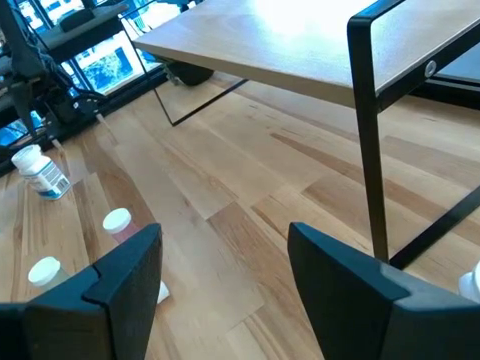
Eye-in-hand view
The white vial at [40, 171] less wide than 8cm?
yes
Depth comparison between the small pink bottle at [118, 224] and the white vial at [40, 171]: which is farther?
The white vial is more distant.
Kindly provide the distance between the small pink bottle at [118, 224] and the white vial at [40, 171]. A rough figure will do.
Estimated: 25cm.
